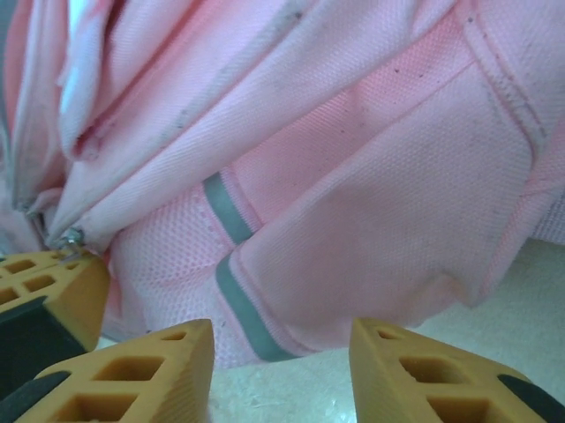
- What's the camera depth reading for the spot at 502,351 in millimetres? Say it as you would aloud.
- One hundred seven millimetres.
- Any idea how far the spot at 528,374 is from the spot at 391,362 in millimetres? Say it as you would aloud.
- Sixty-five millimetres.
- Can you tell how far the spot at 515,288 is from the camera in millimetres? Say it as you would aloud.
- One hundred six millimetres.
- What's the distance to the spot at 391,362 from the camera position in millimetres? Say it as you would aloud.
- Sixty-eight millimetres.
